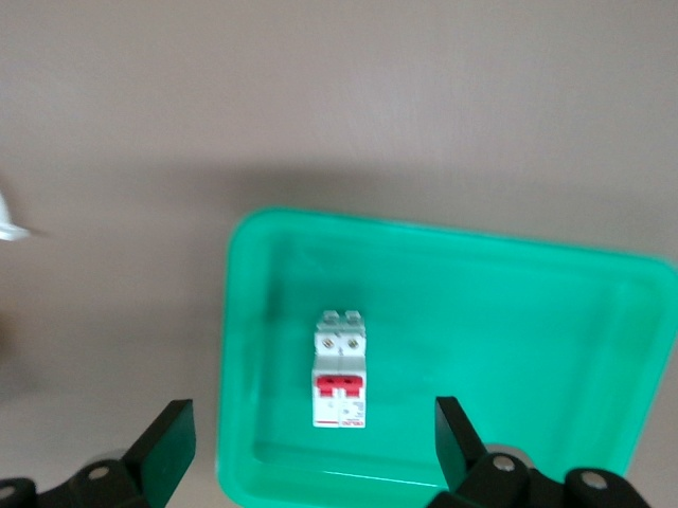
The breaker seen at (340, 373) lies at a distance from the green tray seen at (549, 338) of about 18 centimetres.
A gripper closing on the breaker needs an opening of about 4 centimetres.
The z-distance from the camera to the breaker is 28 centimetres.
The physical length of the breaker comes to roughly 8 centimetres.
